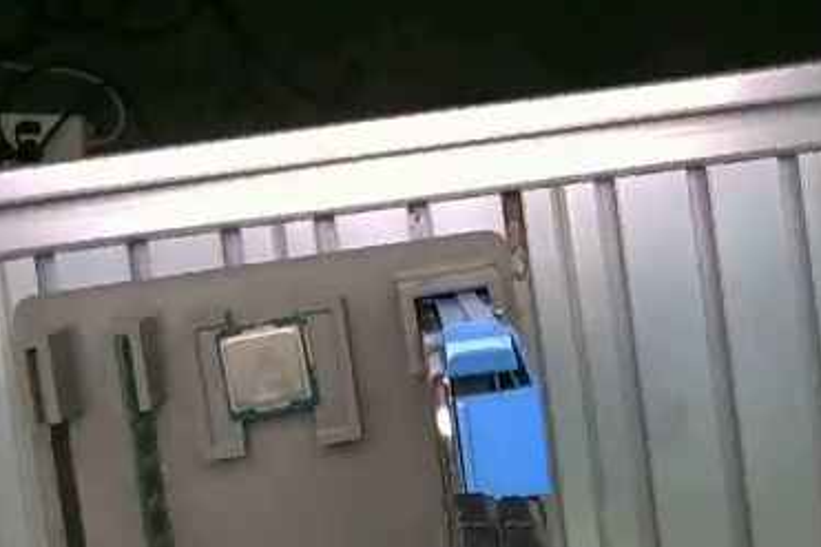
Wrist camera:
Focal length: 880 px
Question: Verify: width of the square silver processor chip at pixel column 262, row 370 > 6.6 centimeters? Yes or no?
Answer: no

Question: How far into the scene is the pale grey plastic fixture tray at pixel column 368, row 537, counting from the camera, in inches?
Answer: About 14.2 inches.

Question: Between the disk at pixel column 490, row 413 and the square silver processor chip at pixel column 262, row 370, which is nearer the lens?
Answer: That's the disk.

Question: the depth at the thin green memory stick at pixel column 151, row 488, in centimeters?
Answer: 34.5 centimeters.

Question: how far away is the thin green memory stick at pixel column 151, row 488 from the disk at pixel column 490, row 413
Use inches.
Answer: Around 7.6 inches, point to point.

